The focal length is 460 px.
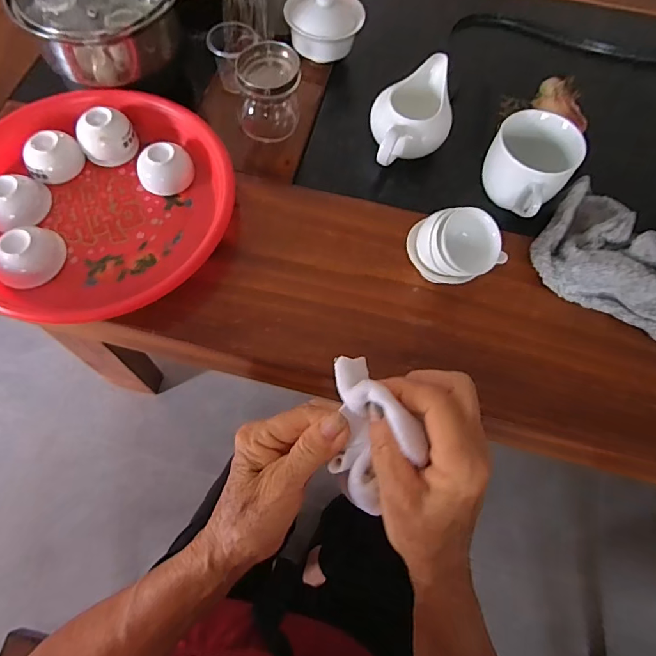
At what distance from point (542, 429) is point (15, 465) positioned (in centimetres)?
108.7

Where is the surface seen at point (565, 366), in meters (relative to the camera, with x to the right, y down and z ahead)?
(0.200, 0.033, 0.398)

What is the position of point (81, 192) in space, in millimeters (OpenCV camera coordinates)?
(-242, -132, 439)

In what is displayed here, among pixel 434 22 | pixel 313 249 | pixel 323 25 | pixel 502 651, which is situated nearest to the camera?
pixel 313 249

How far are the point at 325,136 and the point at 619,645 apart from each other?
4.056ft

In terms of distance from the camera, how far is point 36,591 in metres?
0.900

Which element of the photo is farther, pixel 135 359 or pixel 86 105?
pixel 135 359

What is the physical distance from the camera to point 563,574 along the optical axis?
0.965m

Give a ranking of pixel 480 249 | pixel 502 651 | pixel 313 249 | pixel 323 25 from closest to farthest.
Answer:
1. pixel 480 249
2. pixel 313 249
3. pixel 323 25
4. pixel 502 651

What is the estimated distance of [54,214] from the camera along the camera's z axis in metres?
0.425

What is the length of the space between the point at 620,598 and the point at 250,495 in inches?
46.25

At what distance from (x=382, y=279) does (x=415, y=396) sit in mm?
184

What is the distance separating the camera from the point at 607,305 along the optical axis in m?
0.414

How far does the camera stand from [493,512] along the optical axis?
100.3 centimetres

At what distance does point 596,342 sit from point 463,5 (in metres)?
0.460

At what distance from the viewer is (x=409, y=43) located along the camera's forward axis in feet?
1.874

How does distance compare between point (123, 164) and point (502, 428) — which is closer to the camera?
point (502, 428)

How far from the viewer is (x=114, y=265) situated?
40.6cm

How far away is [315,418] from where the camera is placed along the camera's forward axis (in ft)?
0.911

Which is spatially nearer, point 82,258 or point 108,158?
point 82,258

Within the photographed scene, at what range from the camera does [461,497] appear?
243mm

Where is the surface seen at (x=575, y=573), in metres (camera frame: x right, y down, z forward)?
(0.513, 0.513, 0.968)

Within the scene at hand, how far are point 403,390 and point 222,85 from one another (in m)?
0.422
